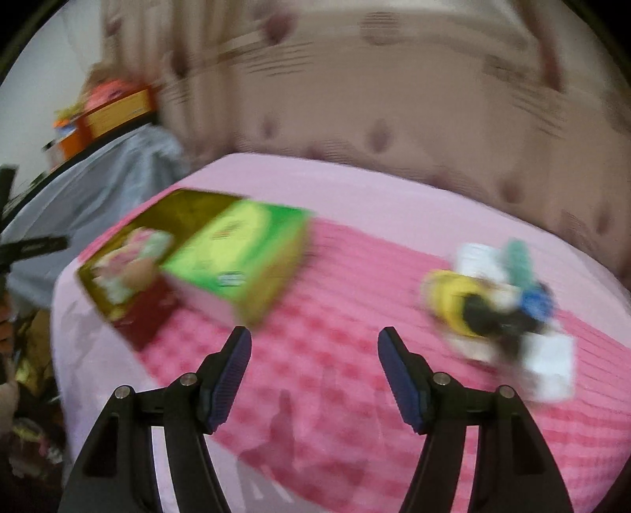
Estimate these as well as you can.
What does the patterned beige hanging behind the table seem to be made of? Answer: It seems to be made of fabric.
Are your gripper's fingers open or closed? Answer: Open
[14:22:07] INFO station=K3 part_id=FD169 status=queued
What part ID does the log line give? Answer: FD169
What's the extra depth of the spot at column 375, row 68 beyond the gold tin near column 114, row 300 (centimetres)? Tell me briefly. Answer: 11.6 cm farther.
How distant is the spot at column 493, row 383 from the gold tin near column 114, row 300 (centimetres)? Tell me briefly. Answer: roughly 39.1 cm
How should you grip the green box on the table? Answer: Gently by its sides, without crushing it
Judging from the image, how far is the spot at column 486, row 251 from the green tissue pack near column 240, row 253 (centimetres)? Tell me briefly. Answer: It's about 27.3 cm.
